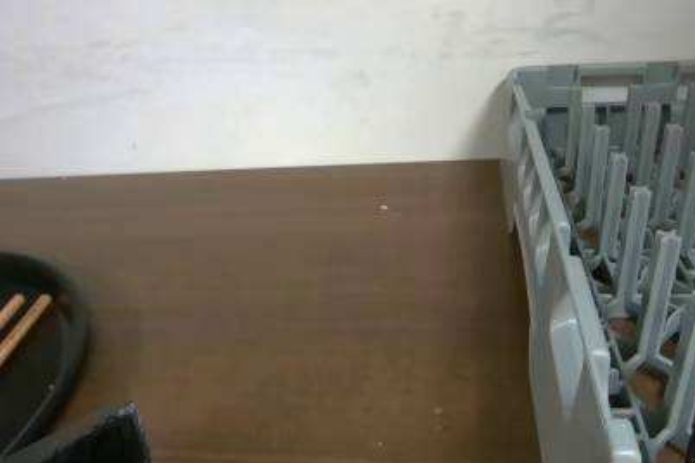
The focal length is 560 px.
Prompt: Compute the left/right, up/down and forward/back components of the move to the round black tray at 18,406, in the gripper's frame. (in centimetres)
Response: Move the gripper 23.5 centimeters to the left, 16.4 centimeters down and 18.3 centimeters forward.

